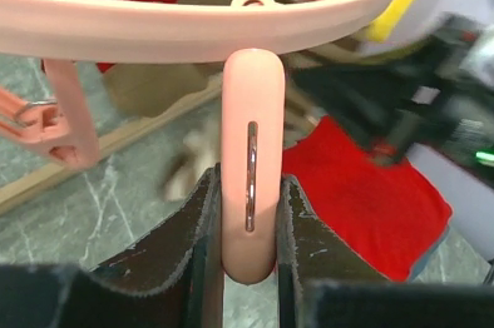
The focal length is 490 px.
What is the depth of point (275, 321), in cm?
53.7
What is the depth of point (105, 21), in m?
0.099
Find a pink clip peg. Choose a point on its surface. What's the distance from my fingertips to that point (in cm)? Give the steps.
Where the fingertips would meet: at (257, 183), depth: about 14.9 cm
Pink clip peg: at (251, 140), depth: about 12.0 cm
Forward = object depth - fingertip depth = 12.0 - 14.9 = -2.9 cm
Right of the fingertips: about 0.0 cm
Down from the fingertips: about -1.4 cm
Total distance = sqrt(forward^2 + right^2 + down^2) = sqrt((-2.9)^2 + 0.0^2 + (-1.4)^2) = 3.2 cm
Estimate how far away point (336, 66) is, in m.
0.342
